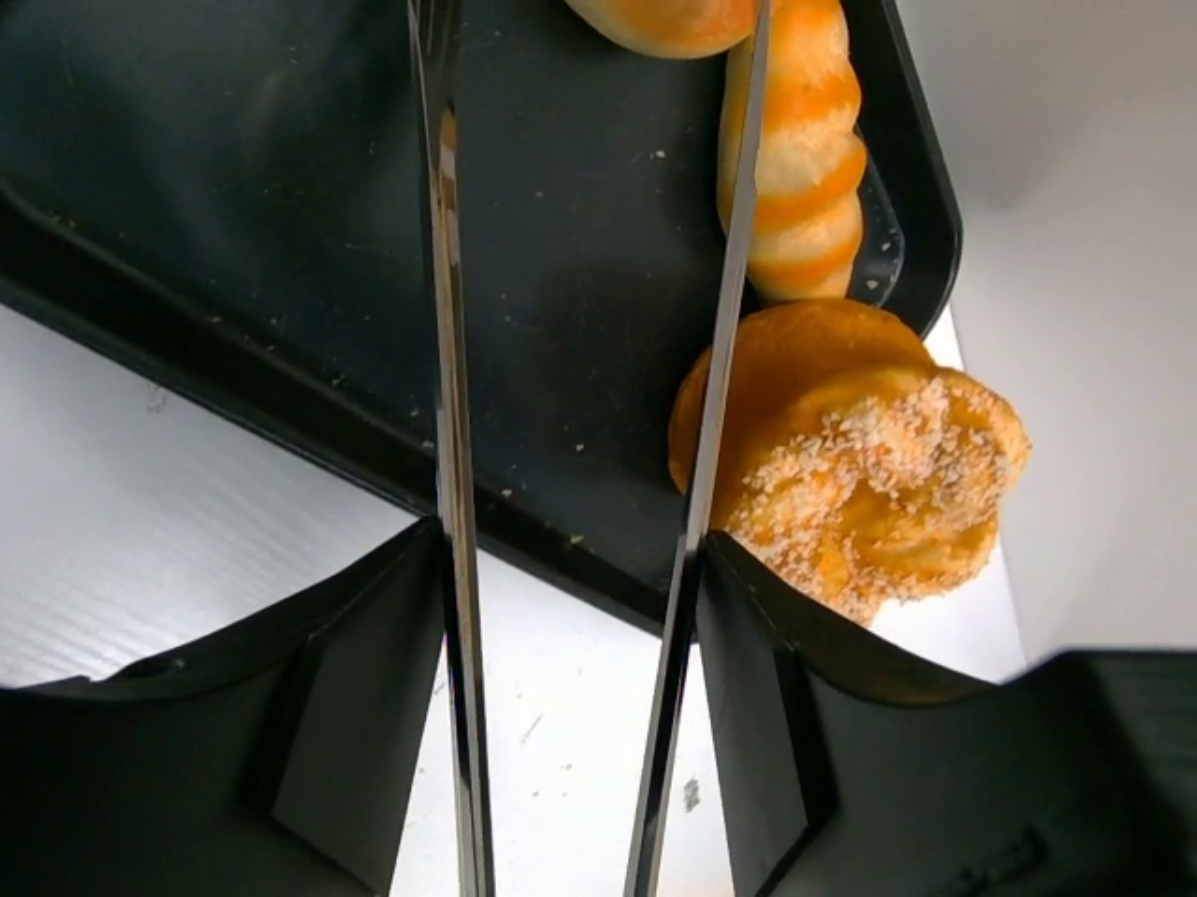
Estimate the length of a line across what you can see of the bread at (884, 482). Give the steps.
Actual size ≈ 12.0 cm
Edge pixels: (733, 369), (986, 558)
Apparent size = √((986 − 733)² + (558 − 369)²) = 316 px
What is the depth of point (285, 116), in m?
0.176
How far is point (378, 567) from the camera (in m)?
0.117
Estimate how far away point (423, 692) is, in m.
0.132
